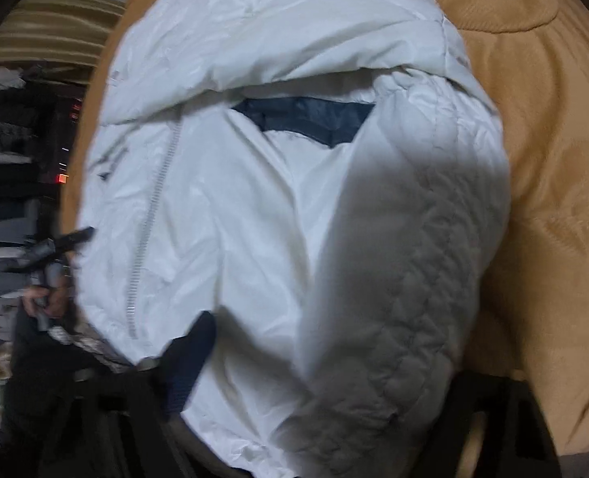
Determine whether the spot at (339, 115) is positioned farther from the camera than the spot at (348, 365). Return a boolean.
True
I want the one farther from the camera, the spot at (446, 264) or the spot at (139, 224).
It's the spot at (139, 224).
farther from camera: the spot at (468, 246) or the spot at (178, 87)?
Looks like the spot at (178, 87).
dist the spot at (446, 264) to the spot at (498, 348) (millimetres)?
71 mm
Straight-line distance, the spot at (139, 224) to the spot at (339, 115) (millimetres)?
Around 169 mm.
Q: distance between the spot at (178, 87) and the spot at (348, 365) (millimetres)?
My estimate is 206 mm.
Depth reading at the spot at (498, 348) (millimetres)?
Approximately 83 mm.
